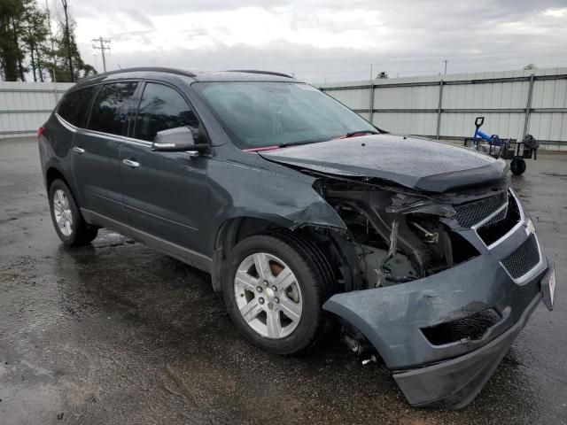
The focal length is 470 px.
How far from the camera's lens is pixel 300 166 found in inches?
109

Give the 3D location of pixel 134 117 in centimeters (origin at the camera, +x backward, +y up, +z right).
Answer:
(-407, 83, -130)

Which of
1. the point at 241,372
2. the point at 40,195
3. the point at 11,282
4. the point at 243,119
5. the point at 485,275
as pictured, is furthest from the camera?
the point at 40,195

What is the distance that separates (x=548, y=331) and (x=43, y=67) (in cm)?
5218

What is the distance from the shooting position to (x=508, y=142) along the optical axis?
1048 cm

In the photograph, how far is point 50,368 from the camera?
2949 mm

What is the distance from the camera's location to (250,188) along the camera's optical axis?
2.99 metres

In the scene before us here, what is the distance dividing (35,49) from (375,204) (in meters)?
51.2

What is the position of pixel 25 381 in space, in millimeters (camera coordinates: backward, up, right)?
(-2816, -1018, -1558)

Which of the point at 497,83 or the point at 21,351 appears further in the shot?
the point at 497,83

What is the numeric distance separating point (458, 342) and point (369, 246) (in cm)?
74

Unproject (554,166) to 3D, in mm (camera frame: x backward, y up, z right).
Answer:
(-12164, 1212, 7053)

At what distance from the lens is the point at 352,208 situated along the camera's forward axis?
9.23 ft

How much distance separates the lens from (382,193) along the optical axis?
2.66 metres

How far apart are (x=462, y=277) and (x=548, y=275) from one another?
34.7 inches

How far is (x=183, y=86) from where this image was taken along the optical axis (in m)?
3.64

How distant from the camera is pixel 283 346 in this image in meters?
2.92

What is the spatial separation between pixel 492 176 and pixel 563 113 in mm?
15063

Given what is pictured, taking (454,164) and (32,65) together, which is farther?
(32,65)

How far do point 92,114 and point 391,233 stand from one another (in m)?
3.45

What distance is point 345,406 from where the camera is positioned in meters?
2.56

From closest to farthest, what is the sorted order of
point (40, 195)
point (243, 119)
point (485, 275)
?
1. point (485, 275)
2. point (243, 119)
3. point (40, 195)

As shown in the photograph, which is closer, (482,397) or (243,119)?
(482,397)
